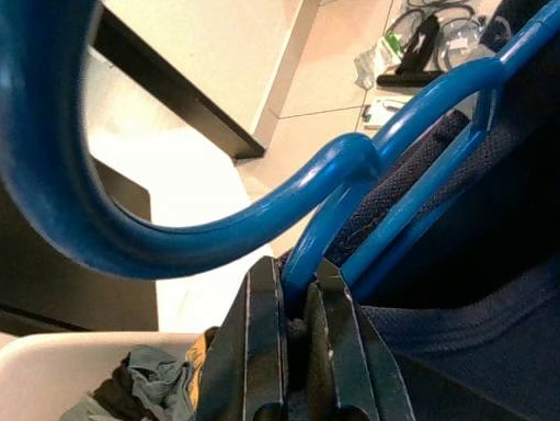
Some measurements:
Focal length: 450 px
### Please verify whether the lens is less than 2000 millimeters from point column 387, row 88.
yes

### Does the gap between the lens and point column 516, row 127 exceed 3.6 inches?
yes

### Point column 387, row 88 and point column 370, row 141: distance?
110.7 centimeters

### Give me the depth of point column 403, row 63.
110.4 centimeters

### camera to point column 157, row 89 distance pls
108.9 centimeters

